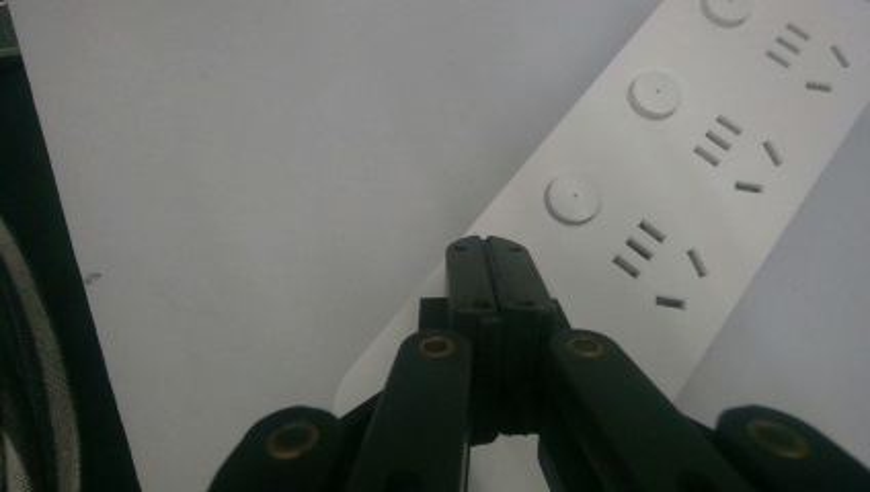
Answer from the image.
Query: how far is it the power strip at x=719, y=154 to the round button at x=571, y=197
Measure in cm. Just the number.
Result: 4.8
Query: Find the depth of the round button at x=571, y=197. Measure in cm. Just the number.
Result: 12.3
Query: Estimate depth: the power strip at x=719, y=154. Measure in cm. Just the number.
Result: 13.0
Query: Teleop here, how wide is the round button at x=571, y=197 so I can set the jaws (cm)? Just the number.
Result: 1.5
